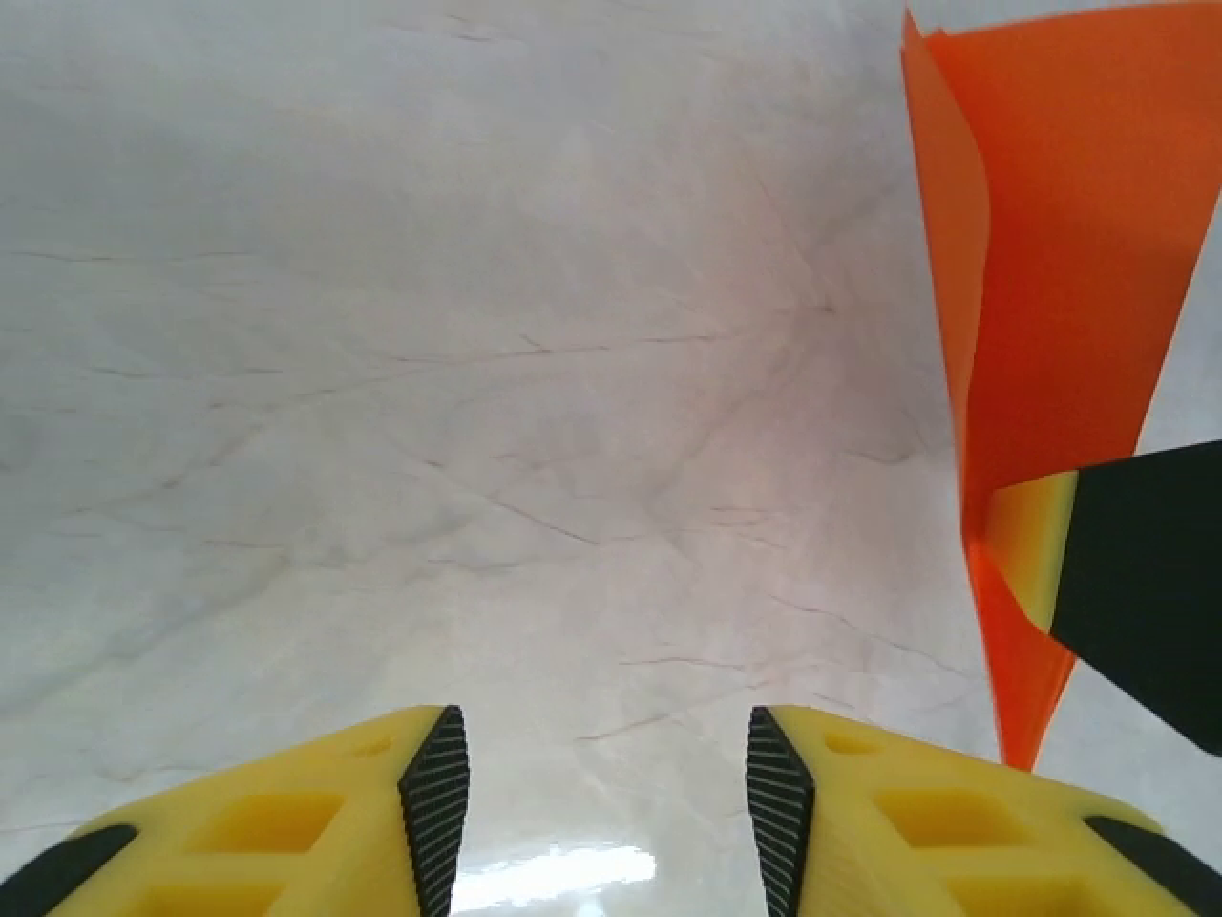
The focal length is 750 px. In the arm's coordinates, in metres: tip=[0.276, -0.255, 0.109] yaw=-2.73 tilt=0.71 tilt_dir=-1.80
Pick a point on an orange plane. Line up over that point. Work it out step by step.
Orange plane: at (1070, 251)
Spot straight below the gripper: (422, 648)
Gap right in the picture ~ 0.131 m
Gap up in the picture ~ 0.091 m
Picture right, in the arm's axes = (cos(yaw), sin(yaw)) = (cos(-2.73), sin(-2.73)) = (-0.916, -0.400)
Picture up, in the arm's axes = (-sin(yaw), cos(yaw)) = (0.400, -0.916)
Move = gap right * picture right + gap up * picture up = 0.131 * (-0.916, -0.400) + 0.091 * (0.400, -0.916) = (-0.084, -0.136) m
Target = tip + move = (0.276, -0.255) + (-0.084, -0.136) = (0.192, -0.391) m
Distance to move = sqrt((-0.084)**2 + (-0.136)**2) = 0.160 m
Lined up already (within 0.02 m)? 0.160 >= 0.02, so no
